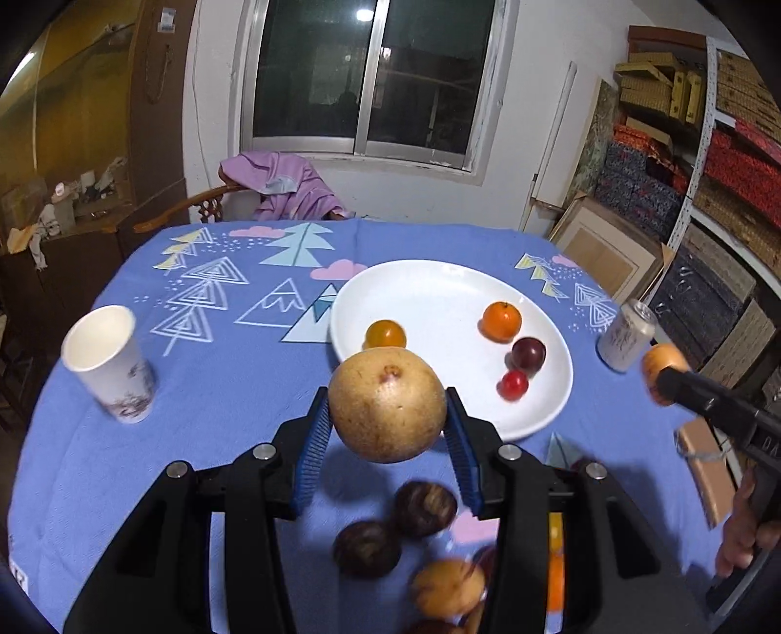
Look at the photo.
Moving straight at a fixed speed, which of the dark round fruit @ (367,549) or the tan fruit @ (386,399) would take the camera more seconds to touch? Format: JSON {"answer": "the dark round fruit"}
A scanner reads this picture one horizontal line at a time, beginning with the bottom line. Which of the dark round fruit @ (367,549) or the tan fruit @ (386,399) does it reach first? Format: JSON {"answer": "the dark round fruit"}
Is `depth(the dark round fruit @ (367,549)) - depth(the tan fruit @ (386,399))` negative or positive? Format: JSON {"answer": "positive"}
